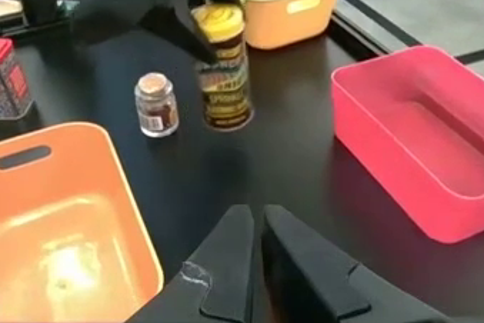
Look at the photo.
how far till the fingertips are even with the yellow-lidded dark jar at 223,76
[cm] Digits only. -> 30.0
